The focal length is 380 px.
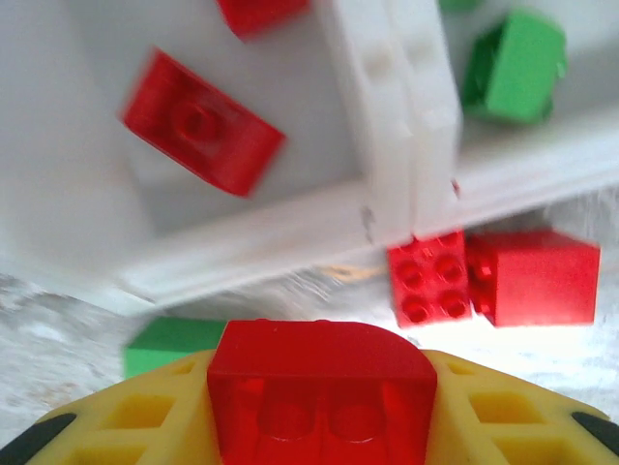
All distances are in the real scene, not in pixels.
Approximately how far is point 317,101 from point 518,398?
13.1 cm

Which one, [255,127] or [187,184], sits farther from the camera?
[187,184]

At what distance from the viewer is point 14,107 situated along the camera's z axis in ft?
0.558

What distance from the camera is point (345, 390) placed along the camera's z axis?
0.241 ft

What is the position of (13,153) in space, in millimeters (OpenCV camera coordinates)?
(-140, -37, 175)

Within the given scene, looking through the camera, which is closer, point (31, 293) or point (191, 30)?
point (191, 30)

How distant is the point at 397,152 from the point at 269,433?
0.225 feet

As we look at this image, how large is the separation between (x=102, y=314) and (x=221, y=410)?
0.145 metres

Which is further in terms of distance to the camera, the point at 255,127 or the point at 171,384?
the point at 255,127

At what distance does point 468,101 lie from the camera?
0.481 ft

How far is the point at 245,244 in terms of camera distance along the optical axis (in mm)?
133

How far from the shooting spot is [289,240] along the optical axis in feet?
0.437

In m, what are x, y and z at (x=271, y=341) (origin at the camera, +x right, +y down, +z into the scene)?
(-0.010, 0.024, 0.085)

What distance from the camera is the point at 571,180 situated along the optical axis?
125mm

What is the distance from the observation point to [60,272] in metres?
0.186

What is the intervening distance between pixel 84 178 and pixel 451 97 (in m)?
0.165

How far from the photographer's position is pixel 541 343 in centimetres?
18.3

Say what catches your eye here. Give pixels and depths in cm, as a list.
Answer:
- white tray [251,237]: 13.2 cm
- red brick [321,363]: 7.7 cm
- green brick [515,66]: 12.7 cm
- counter [68,320]: 19.2 cm
